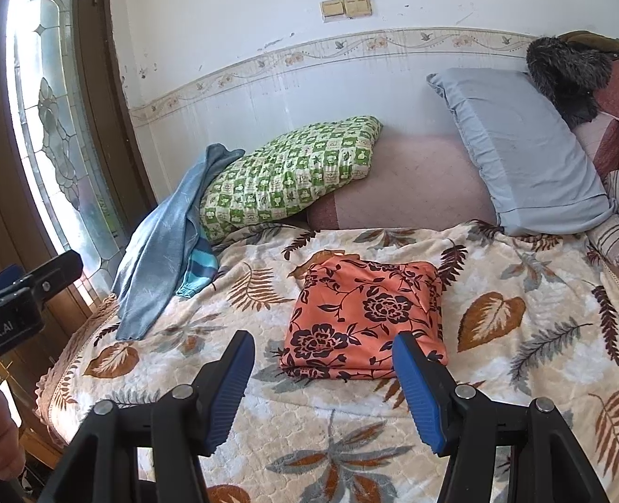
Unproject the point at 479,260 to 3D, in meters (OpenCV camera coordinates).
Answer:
(0.373, 0.018, 0.553)

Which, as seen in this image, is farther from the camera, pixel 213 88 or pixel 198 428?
pixel 213 88

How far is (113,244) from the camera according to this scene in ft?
3.482

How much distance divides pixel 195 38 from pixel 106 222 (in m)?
0.872

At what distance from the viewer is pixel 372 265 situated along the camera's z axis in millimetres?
541

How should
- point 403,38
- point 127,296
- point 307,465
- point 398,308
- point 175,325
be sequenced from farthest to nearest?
point 403,38
point 127,296
point 175,325
point 398,308
point 307,465

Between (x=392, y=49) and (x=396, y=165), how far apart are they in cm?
45.6

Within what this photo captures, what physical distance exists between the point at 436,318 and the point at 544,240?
1.253ft

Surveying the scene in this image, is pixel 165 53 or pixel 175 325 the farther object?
pixel 165 53

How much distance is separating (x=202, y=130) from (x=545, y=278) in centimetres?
131.2

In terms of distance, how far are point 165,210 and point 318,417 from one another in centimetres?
68.4

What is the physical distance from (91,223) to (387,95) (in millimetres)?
1252

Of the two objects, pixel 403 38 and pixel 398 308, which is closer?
pixel 398 308

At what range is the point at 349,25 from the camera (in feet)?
2.501

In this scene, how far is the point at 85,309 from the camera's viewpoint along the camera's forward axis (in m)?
0.883

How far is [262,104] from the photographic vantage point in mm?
997

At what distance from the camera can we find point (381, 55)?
2.595 ft

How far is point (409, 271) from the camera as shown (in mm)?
504

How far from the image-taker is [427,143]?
0.769 m

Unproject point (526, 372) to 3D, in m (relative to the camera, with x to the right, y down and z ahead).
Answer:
(0.298, 0.167, 0.285)

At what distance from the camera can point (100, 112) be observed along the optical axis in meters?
0.907

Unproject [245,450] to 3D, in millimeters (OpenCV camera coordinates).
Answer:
(-87, 258, 302)

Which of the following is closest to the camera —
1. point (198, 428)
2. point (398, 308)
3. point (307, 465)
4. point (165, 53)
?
point (198, 428)
